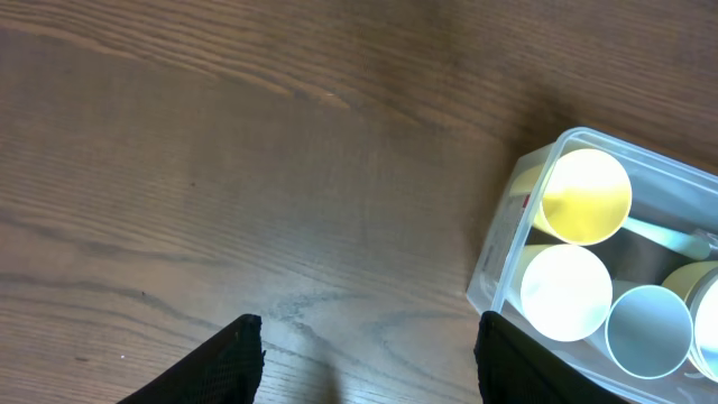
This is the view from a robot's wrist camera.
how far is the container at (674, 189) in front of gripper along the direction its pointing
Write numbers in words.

Twenty-three centimetres

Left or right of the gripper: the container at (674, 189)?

Right

